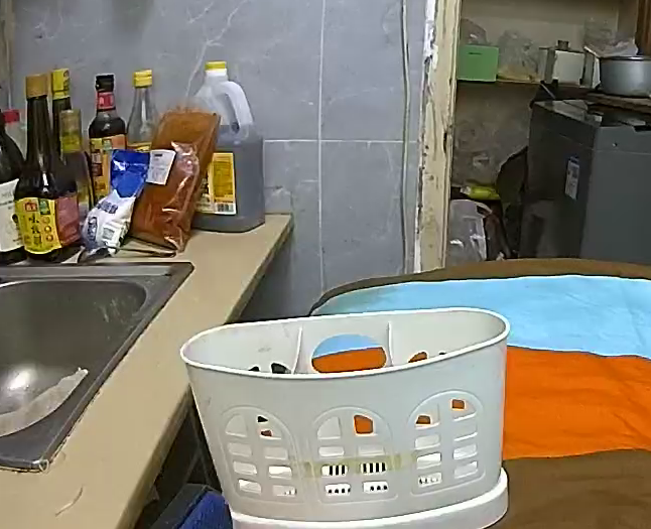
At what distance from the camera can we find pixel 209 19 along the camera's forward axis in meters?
0.92

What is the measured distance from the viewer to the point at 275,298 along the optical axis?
107.0cm

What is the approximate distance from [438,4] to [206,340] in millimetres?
713

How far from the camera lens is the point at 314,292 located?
1.06 metres

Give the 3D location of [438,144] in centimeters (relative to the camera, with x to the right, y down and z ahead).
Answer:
(17.4, -19.1, 96.1)

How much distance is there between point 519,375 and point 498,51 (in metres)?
1.69

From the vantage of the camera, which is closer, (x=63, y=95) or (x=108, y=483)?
(x=108, y=483)

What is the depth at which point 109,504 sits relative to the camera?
394mm

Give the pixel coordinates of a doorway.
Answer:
[619, 16]

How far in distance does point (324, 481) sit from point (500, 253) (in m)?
1.73

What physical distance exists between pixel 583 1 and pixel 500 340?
2.15 metres

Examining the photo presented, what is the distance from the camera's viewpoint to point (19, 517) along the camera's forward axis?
14.85 inches

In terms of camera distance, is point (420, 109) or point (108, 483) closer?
point (108, 483)

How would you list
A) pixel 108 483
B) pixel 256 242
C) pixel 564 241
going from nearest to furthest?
pixel 108 483 → pixel 256 242 → pixel 564 241

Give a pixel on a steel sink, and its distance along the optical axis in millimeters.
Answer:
(15, 348), 820 millimeters

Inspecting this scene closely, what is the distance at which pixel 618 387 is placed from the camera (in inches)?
19.16

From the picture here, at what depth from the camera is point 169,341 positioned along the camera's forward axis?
0.62m

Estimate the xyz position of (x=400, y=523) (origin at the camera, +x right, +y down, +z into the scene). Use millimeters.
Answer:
(40, 153, 345)

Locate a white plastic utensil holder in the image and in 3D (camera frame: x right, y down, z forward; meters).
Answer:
(347,419), at (0.010, 0.082, 0.324)

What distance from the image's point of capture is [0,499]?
394mm
